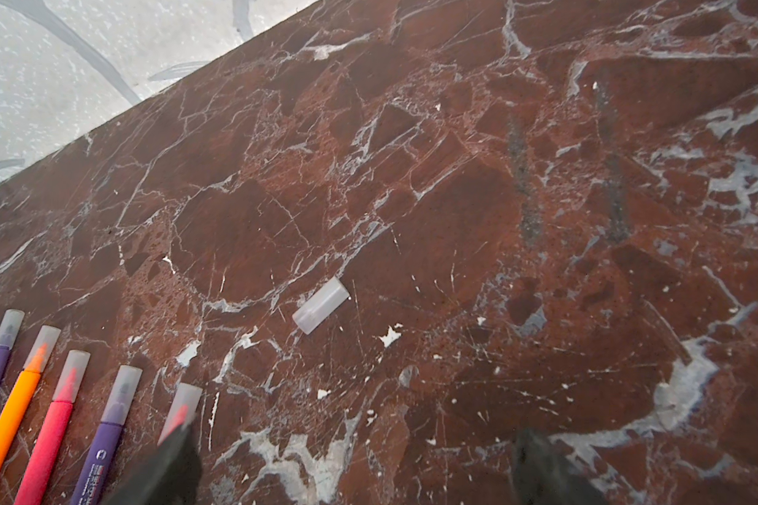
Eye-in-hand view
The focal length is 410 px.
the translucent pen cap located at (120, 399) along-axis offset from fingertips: 0.144m.
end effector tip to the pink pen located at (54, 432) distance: 0.328m.
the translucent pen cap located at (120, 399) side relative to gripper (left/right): Left.
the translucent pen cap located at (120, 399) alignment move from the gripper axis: Left: 0.166m / down: 0.160m.
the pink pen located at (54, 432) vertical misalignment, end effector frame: Down: 0.192m.
